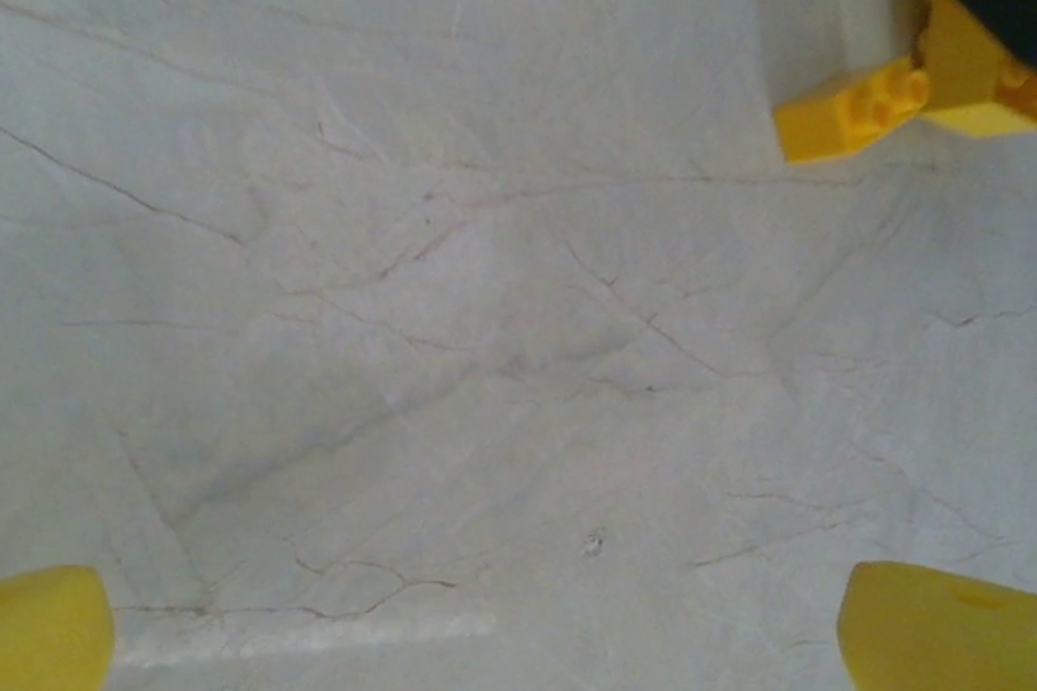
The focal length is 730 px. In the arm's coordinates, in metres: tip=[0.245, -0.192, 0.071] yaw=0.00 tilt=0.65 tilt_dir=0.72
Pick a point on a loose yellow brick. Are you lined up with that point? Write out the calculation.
Loose yellow brick: pixel (848, 110)
Going straight down, the gripper lands at: (326, 499)
Error right in the image ≈ 0.125 m
Error up in the image ≈ 0.085 m
Image right, in the arm's axes = (cos(yaw), sin(yaw)) = (cos(0.00), sin(0.00)) = (1.000, 0.000)
Image up, in the arm's axes = (-sin(yaw), cos(yaw)) = (0.000, 1.000)
Move = error right · image right + error up · image up = 0.125 · (1.000, 0.000) + 0.085 · (0.000, 1.000) = (0.125, 0.085) m
Goal = tip + move = (0.245, -0.192) + (0.125, 0.085) = (0.370, -0.107) m
Length of the move = √(0.125² + 0.085²) = 0.151 m
Lined up (within 0.02 m)? 0.151 ≥ 0.02, so no
